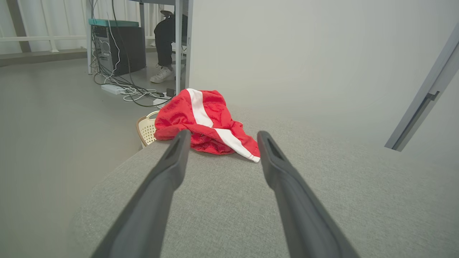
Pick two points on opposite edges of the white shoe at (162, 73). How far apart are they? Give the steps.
Actual size ≈ 23.9 cm
Edges: (150, 79), (171, 70)
Apparent size = √((171 - 150)² + (79 - 70)²) = 23 px
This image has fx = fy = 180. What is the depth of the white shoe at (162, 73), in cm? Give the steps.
Distance = focal length × actual size / apparent size = 180 × 23.9 / 23 = 187.0 cm
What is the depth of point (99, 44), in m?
1.705
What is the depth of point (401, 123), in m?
0.648
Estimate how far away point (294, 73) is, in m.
0.763
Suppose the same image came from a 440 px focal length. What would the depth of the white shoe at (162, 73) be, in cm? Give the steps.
Distance = focal length × actual size / apparent size = 440 × 23.9 / 23 = 457.2 cm
